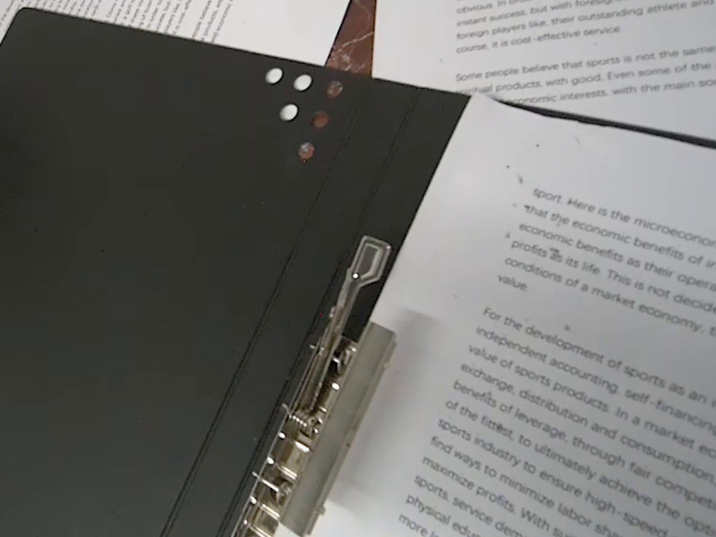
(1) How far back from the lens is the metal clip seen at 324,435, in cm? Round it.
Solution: Around 21cm.
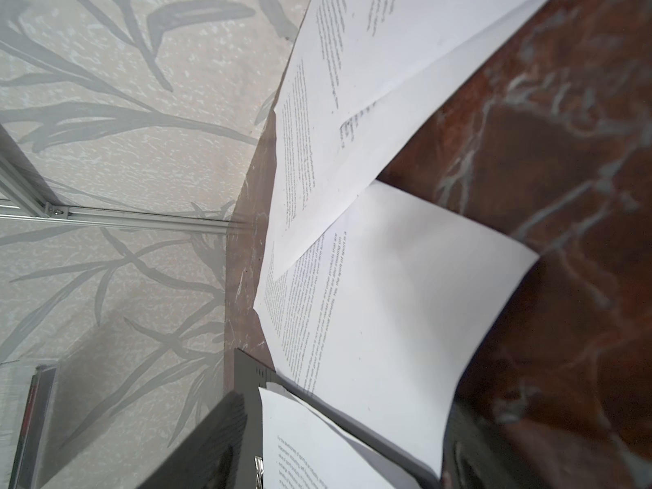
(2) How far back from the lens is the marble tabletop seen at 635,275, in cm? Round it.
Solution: Around 6cm.
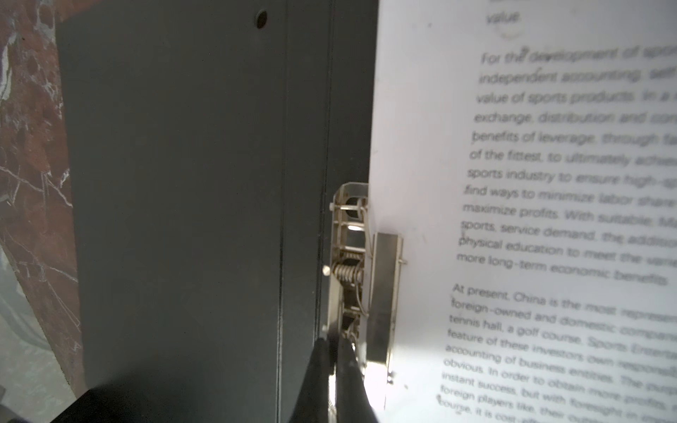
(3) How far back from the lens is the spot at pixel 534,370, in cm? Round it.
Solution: Around 9cm.
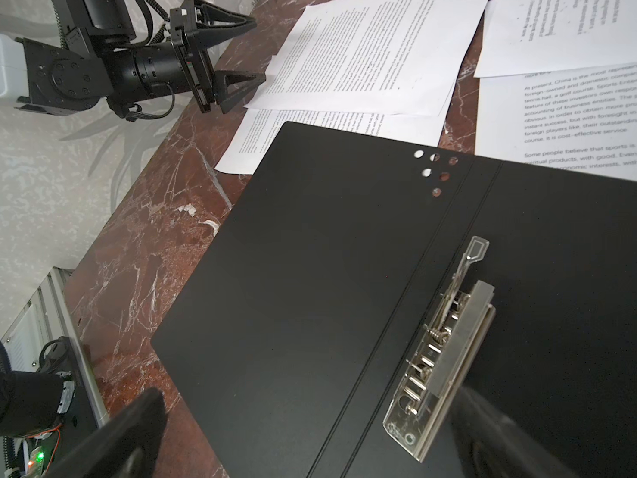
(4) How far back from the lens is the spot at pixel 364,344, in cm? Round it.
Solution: Around 22cm.
